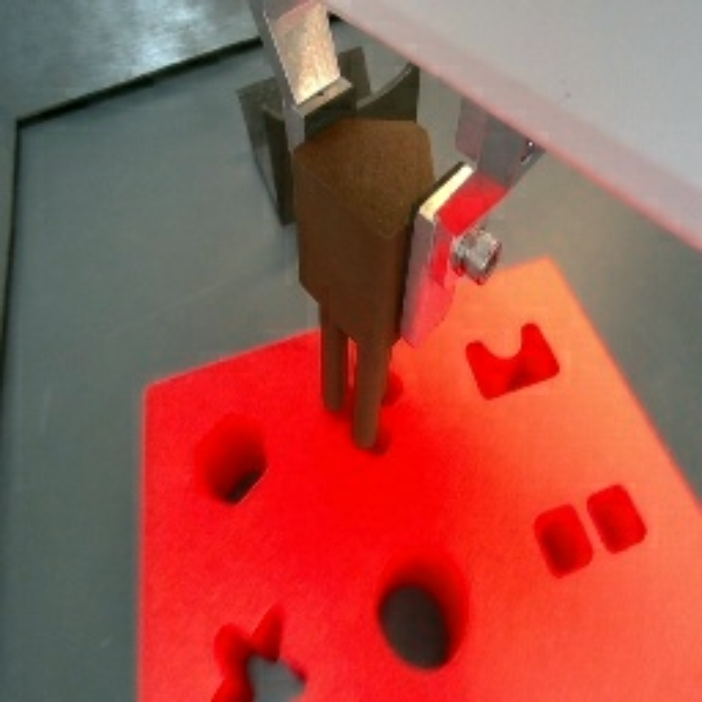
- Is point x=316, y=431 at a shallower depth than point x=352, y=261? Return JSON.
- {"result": false}
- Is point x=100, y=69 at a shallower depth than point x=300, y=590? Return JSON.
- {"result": false}
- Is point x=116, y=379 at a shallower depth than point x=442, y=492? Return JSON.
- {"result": false}
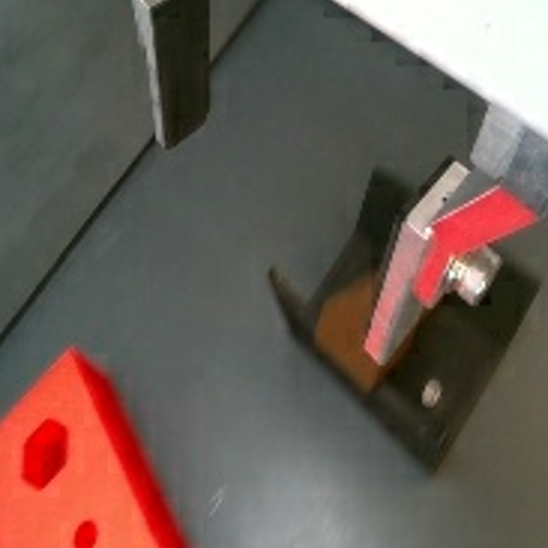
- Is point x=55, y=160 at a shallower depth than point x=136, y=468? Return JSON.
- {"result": false}
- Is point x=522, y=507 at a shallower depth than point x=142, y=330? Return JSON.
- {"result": true}
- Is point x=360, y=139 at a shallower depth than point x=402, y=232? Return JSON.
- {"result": false}
